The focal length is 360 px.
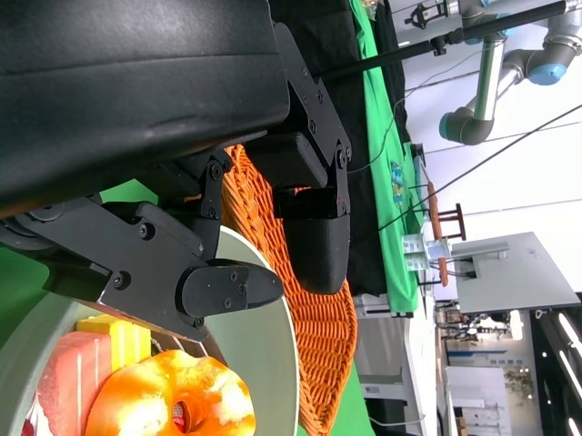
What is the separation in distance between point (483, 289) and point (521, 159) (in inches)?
32.44

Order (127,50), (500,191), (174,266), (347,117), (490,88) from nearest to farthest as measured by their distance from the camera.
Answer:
(127,50) → (174,266) → (347,117) → (490,88) → (500,191)

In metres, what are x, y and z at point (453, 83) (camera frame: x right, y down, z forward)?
(0.730, -0.636, 1.655)

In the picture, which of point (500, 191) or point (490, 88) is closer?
point (490, 88)

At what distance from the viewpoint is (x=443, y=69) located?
164.3 cm

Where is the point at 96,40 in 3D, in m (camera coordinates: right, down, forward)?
(-0.035, -0.031, 0.061)

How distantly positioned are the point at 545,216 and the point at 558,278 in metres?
0.768

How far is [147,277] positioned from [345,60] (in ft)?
2.785

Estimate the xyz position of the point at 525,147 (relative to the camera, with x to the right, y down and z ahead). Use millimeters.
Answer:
(1090, -341, 1686)

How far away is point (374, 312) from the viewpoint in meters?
1.052

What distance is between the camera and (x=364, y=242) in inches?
38.23

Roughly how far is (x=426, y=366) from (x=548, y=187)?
3.694 ft

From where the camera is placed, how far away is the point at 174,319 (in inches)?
3.42

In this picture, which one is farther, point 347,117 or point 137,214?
point 347,117

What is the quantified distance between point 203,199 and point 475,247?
60.12 inches

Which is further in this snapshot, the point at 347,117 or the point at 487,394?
the point at 487,394

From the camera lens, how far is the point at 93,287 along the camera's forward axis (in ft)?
0.231

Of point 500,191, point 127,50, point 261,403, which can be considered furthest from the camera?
point 500,191

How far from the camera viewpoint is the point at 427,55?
1.630 m

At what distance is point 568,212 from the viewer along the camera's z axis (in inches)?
69.21

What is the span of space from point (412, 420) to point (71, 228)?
1.339 m

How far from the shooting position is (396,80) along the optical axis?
113.9 centimetres

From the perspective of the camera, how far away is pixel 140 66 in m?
0.067
